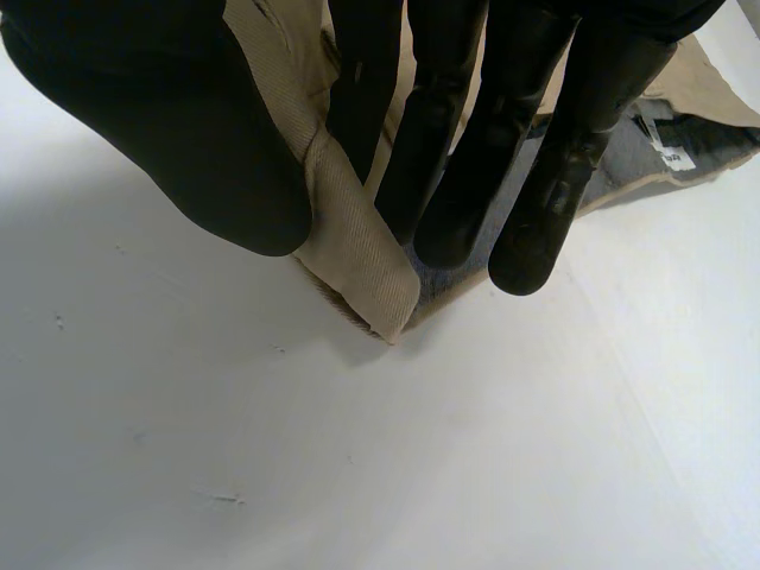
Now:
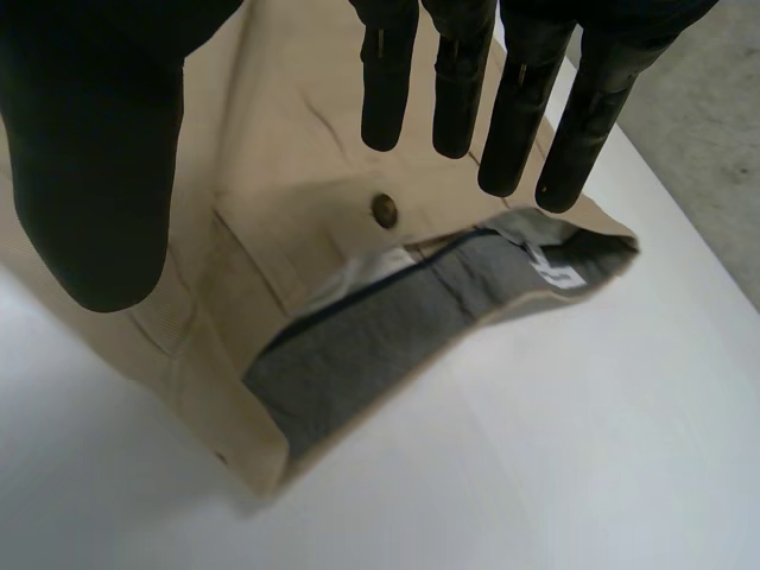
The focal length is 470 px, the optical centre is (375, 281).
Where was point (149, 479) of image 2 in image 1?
[255, 297]
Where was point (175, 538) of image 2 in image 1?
[287, 357]
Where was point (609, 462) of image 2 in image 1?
[700, 323]
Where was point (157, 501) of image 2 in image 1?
[266, 320]
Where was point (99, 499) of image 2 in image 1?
[208, 313]
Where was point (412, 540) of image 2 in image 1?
[514, 379]
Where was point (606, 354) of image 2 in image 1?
[700, 216]
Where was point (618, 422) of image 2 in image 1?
[709, 285]
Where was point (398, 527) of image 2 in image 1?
[500, 366]
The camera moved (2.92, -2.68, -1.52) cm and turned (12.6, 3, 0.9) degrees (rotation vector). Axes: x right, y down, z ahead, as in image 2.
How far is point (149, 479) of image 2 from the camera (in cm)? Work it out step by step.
Match in image 1: (255, 297)
Lens distortion: small
Without the rotation = (255, 297) rotated by (-12.6, -3, -0.9) degrees = (225, 406)
Parallax in x = 225 − 149 = 76 px
Pixels from centre = 225 − 375 = -150 px
Depth = (focal length × move right − pixels from centre × move ahead) / parallax = (470 × 2.92 − (-150) × (-1.52)) / 76 = (1372.4 − 228) / 76 = 1144.4 / 76 = 15.1 cm
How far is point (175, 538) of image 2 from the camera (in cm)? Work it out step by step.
Match in image 1: (287, 357)
Lens distortion: small
Without the rotation = (287, 357) rotated by (-12.6, -3, -0.9) degrees = (257, 472)
Parallax in x = 257 − 175 = 82 px
Pixels from centre = 257 − 375 = -118 px
Depth = (focal length × move right − pixels from centre × move ahead) / parallax = (470 × 2.92 − (-118) × (-1.52)) / 82 = (1372.4 − 179.36) / 82 = 1193.04 / 82 = 14.5 cm
